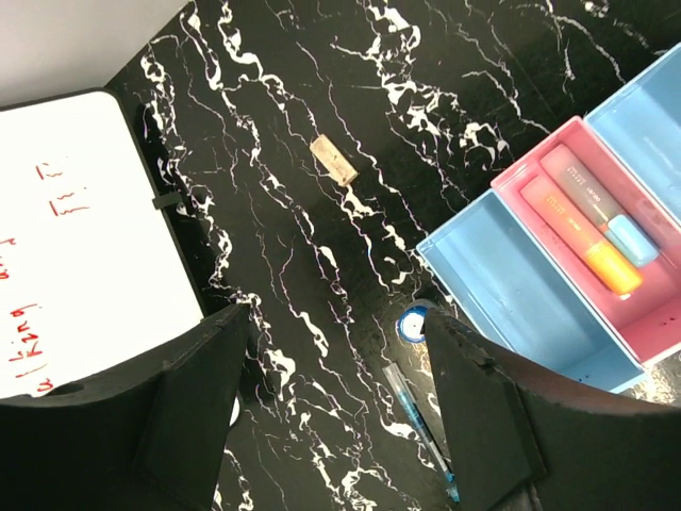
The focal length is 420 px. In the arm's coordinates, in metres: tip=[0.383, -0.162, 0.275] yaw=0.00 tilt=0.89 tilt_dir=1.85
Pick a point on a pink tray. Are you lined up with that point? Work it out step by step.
Pink tray: at (646, 318)
Spot straight below the gripper: (425, 275)
Error right in the image ~ 0.181 m
Error up in the image ~ -0.029 m
Image right, in the arm's axes = (cos(yaw), sin(yaw)) = (cos(0.00), sin(0.00)) = (1.000, 0.000)
Image up, in the arm's axes = (-sin(yaw), cos(yaw)) = (0.000, 1.000)
Move = error right * image right + error up * image up = 0.181 * (1.000, 0.000) + (-0.029) * (0.000, 1.000) = (0.181, -0.029) m
Goal = tip + move = (0.383, -0.162) + (0.181, -0.029) = (0.564, -0.191) m
Length of the move = sqrt(0.181**2 + (-0.029)**2) = 0.183 m
Lined up (within 0.02 m)? 0.183 >= 0.02, so no
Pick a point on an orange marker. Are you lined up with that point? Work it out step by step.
Orange marker: at (540, 192)
Spot straight below the gripper: (425, 275)
Error right in the image ~ 0.097 m
Error up in the image ~ 0.075 m
Image right, in the arm's axes = (cos(yaw), sin(yaw)) = (cos(0.00), sin(0.00)) = (1.000, 0.000)
Image up, in the arm's axes = (-sin(yaw), cos(yaw)) = (0.000, 1.000)
Move = error right * image right + error up * image up = 0.097 * (1.000, 0.000) + 0.075 * (0.000, 1.000) = (0.097, 0.075) m
Goal = tip + move = (0.383, -0.162) + (0.097, 0.075) = (0.480, -0.087) m
Length of the move = sqrt(0.097**2 + 0.075**2) = 0.123 m
Lined up (within 0.02 m)? 0.123 >= 0.02, so no
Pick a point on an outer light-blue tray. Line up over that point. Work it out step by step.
Outer light-blue tray: at (507, 284)
Spot straight below the gripper: (425, 275)
Error right in the image ~ 0.074 m
Error up in the image ~ -0.005 m
Image right, in the arm's axes = (cos(yaw), sin(yaw)) = (cos(0.00), sin(0.00)) = (1.000, 0.000)
Image up, in the arm's axes = (-sin(yaw), cos(yaw)) = (0.000, 1.000)
Move = error right * image right + error up * image up = 0.074 * (1.000, 0.000) + (-0.005) * (0.000, 1.000) = (0.074, -0.005) m
Goal = tip + move = (0.383, -0.162) + (0.074, -0.005) = (0.457, -0.167) m
Length of the move = sqrt(0.074**2 + (-0.005)**2) = 0.074 m
Lined up before the move (within 0.02 m)? 0.074 >= 0.02, so no
